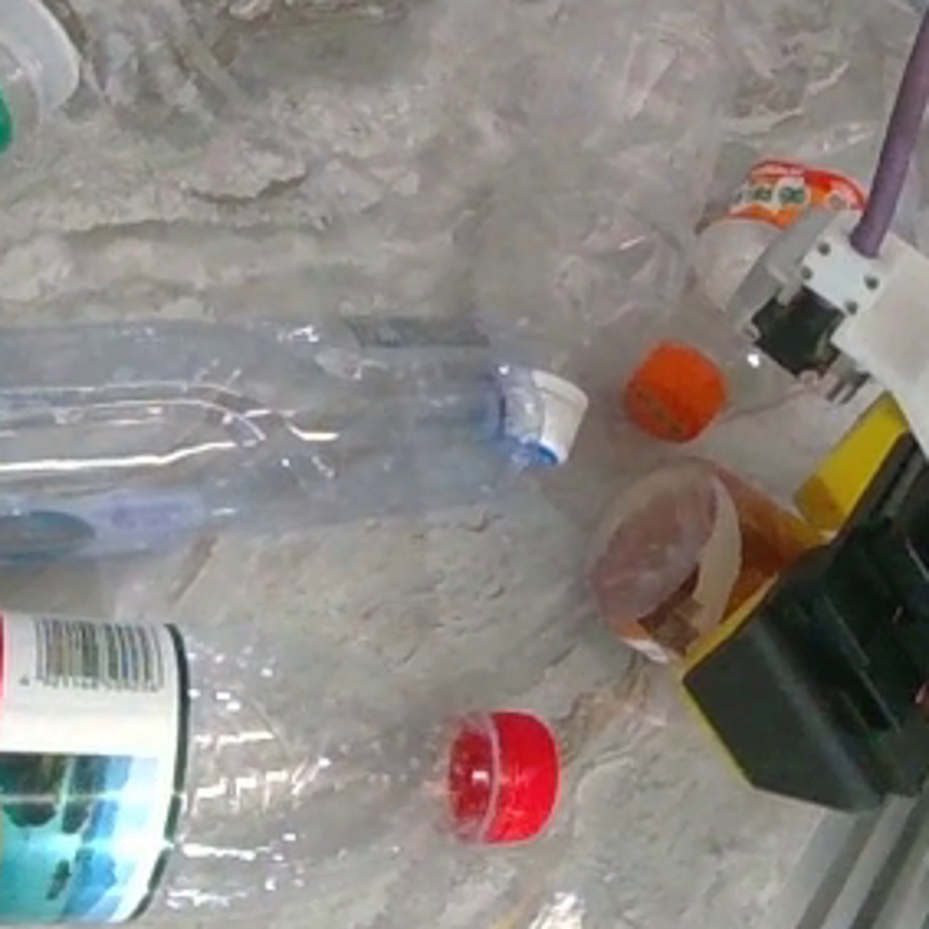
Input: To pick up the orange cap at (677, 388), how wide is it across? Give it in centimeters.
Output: Maybe 3.0 centimeters.
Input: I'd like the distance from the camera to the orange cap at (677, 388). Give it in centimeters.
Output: Roughly 42.2 centimeters from the viewpoint.
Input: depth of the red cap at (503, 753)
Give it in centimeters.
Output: Looks like 32.1 centimeters.
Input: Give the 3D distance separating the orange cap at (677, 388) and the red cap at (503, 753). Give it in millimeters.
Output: It's about 141 millimeters.
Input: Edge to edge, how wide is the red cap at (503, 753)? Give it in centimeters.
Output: 2.8 centimeters or so.
